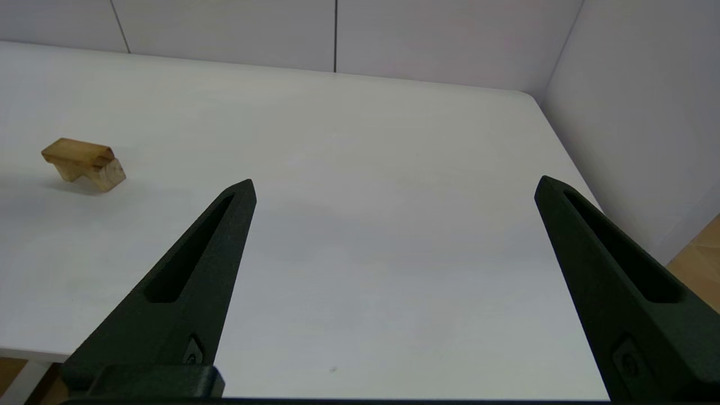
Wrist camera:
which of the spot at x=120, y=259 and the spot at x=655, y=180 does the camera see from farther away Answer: The spot at x=655, y=180
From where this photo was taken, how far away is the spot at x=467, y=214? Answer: Around 39.8 cm
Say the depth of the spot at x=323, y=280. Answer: Around 32.0 cm
